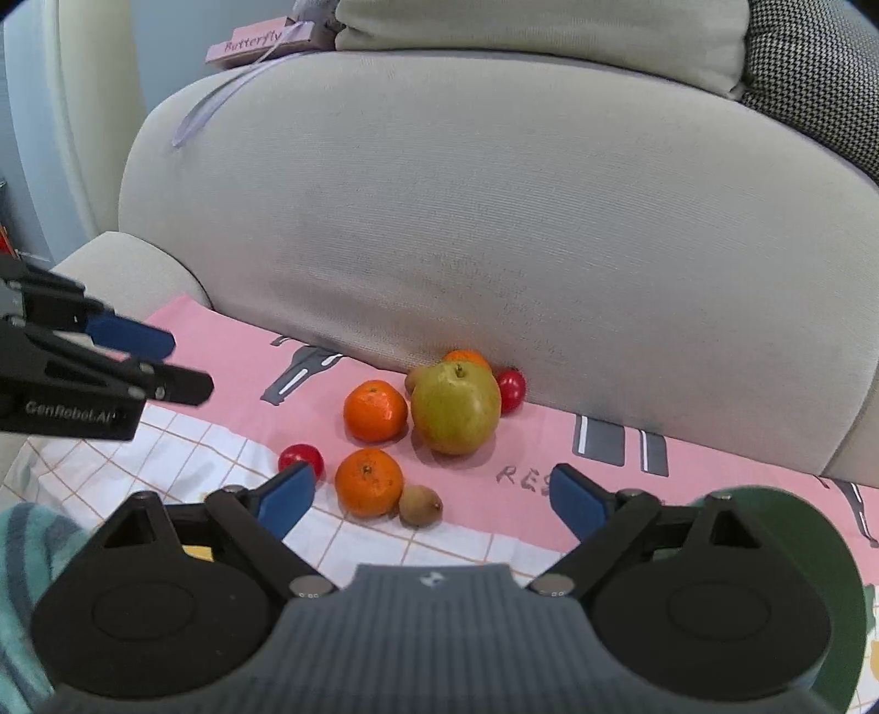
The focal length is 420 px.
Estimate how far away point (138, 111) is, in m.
0.61
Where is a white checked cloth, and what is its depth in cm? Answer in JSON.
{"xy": [181, 445], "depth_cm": 27.6}
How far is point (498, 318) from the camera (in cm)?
32.3
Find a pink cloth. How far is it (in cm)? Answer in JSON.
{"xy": [231, 341], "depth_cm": 37.8}
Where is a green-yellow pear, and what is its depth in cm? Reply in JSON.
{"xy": [456, 408], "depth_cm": 26.1}
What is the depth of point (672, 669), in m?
0.03
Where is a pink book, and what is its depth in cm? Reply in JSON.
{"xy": [259, 42], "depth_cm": 34.6}
